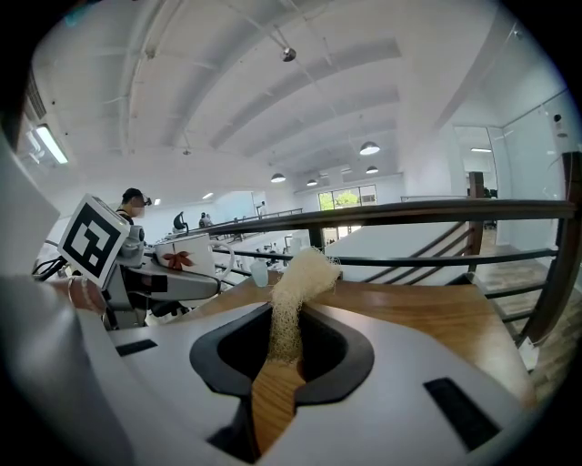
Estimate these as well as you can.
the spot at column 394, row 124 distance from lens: 8.7ft.
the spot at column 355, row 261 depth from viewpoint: 1.9ft.
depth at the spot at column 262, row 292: 1.8ft.
